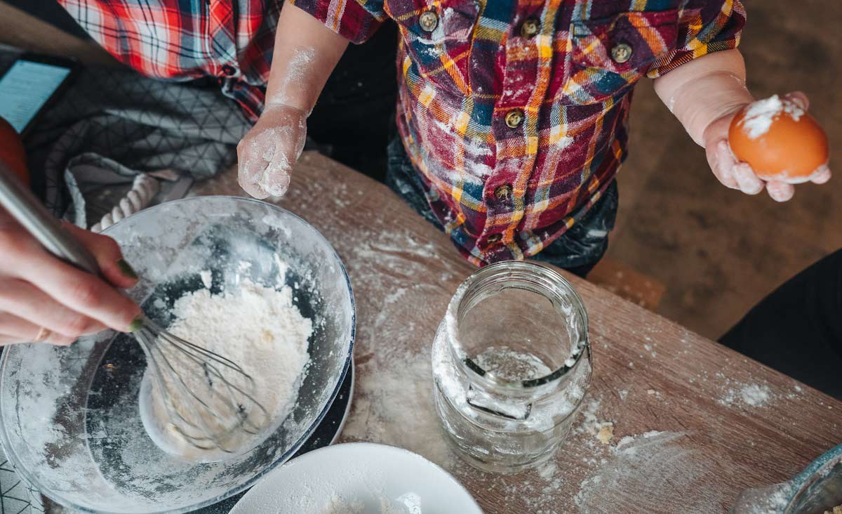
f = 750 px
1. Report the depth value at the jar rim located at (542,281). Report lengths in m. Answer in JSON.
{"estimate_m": 0.46}
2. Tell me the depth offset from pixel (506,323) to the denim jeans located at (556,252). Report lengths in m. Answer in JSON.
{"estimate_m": 0.18}
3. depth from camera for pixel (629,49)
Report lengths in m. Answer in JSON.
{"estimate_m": 0.48}
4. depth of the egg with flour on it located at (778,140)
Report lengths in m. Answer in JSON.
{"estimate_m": 0.41}
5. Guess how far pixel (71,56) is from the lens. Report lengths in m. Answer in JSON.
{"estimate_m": 0.70}
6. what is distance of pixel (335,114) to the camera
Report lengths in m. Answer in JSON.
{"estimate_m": 0.78}
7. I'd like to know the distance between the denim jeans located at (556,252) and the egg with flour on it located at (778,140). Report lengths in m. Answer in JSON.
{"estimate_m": 0.29}
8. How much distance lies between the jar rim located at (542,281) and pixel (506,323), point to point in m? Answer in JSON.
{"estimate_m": 0.05}
